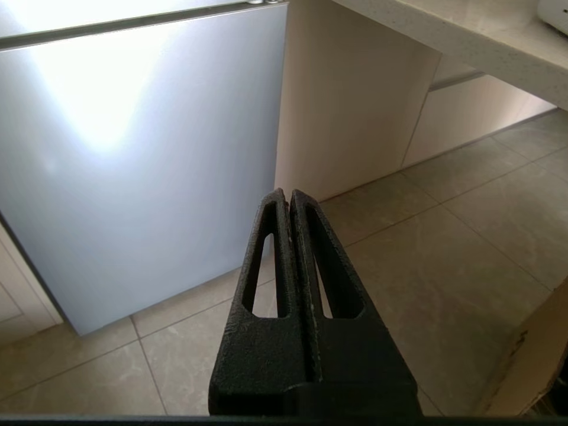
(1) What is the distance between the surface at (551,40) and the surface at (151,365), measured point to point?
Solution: 1050 millimetres
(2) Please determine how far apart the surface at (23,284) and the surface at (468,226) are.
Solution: 1418 millimetres
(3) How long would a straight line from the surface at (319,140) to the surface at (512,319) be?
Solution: 790 millimetres
